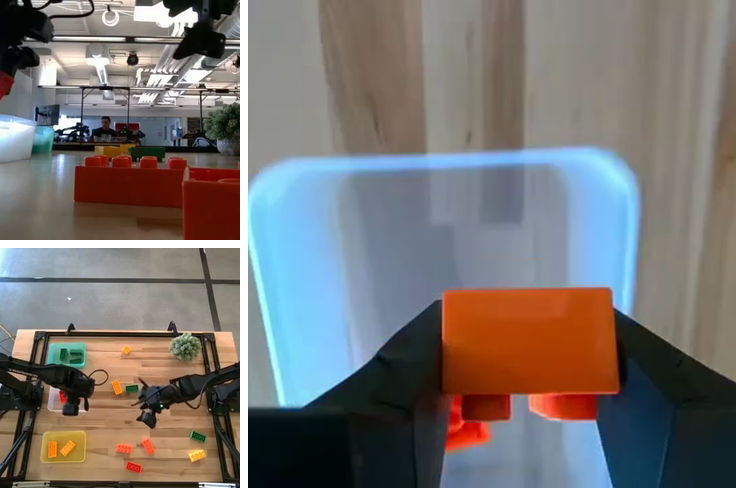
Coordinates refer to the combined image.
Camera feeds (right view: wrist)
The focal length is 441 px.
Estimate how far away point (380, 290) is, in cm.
22.3
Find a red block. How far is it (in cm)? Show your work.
Pixel: (526, 338)
Edges: (442, 341), (614, 341)
Apparent span = 614 - 442 = 172 px
Actual span ≈ 3.1 cm
Depth = focal length × actual span / apparent span = 441 × 3.1 / 172 = 7.9 cm
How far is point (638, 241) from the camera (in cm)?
21.6
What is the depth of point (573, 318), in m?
0.080
